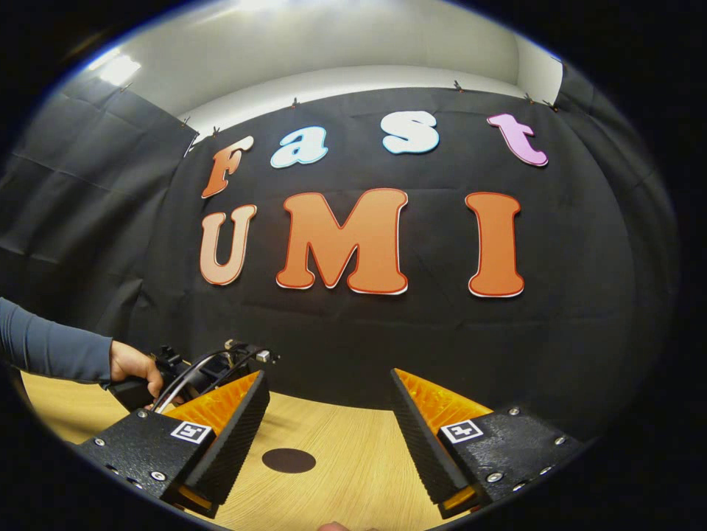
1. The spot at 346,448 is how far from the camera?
approx. 0.311 meters
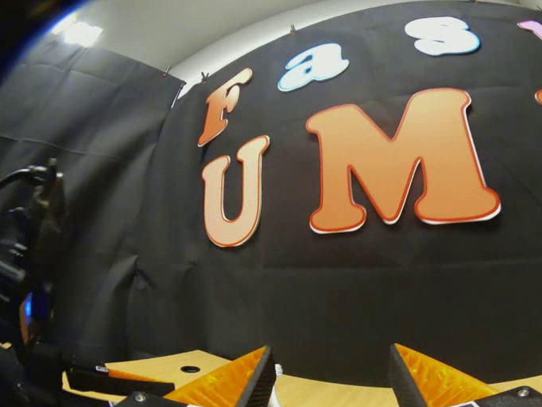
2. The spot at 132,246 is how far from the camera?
approx. 0.961 meters
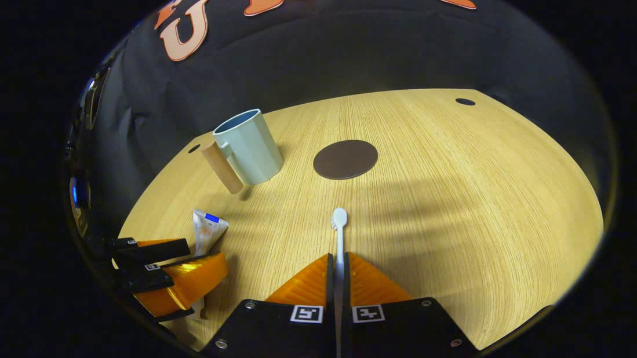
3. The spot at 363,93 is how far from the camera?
approx. 0.443 meters
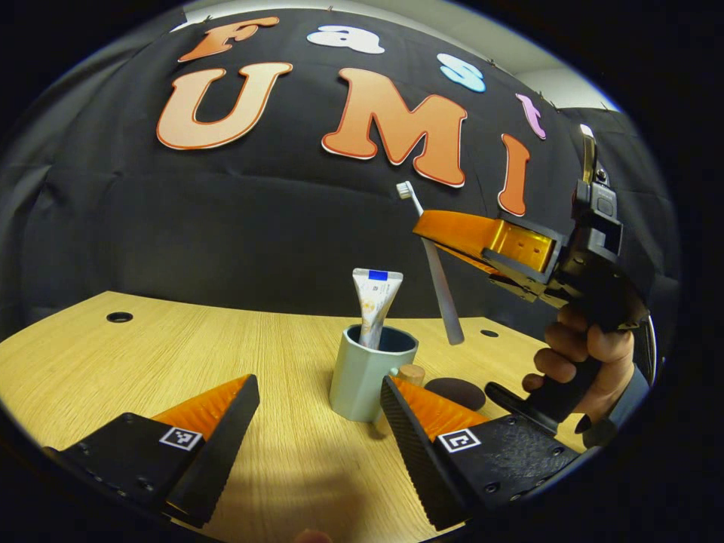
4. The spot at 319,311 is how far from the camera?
approx. 0.562 meters
